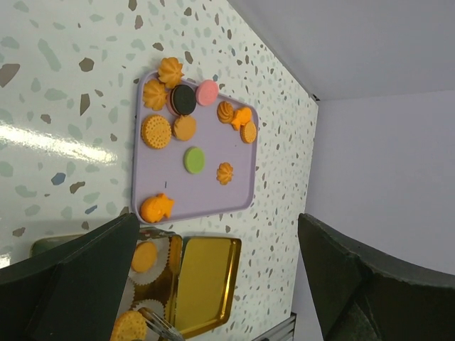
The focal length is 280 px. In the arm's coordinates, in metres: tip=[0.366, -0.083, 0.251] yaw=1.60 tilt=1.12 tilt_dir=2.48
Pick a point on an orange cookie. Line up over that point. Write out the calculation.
Orange cookie: at (155, 131)
Going straight down, the gripper lands at: (41, 185)
Gap right in the picture ≈ 0.139 m
Gap up in the picture ≈ 0.066 m
Picture right, in the arm's axes = (cos(yaw), sin(yaw)) = (cos(1.60), sin(1.60)) = (-0.029, 1.000)
Picture up, in the arm's axes = (-sin(yaw), cos(yaw)) = (-1.000, -0.029)
Move = gap right * picture right + gap up * picture up = 0.139 * (-0.029, 1.000) + 0.066 * (-1.000, -0.029) = (-0.070, 0.137) m
New position = tip + move = (0.366, -0.083) + (-0.070, 0.137) = (0.296, 0.054) m
Distance to move = sqrt((-0.070)^2 + 0.137^2) = 0.154 m
Lined up before moving (within 0.02 m)? 0.154 >= 0.02, so no
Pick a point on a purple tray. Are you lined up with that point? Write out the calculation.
Purple tray: at (160, 172)
Going straight down, the gripper lands at: (41, 185)
Gap right in the picture ≈ 0.156 m
Gap up in the picture ≈ 0.006 m
Picture right, in the arm's axes = (cos(yaw), sin(yaw)) = (cos(1.60), sin(1.60)) = (-0.029, 1.000)
Picture up, in the arm's axes = (-sin(yaw), cos(yaw)) = (-1.000, -0.029)
Move = gap right * picture right + gap up * picture up = 0.156 * (-0.029, 1.000) + 0.006 * (-1.000, -0.029) = (-0.011, 0.156) m
New position = tip + move = (0.366, -0.083) + (-0.011, 0.156) = (0.355, 0.073) m
Distance to move = sqrt((-0.011)^2 + 0.156^2) = 0.156 m
Lined up (within 0.02 m)? 0.156 >= 0.02, so no
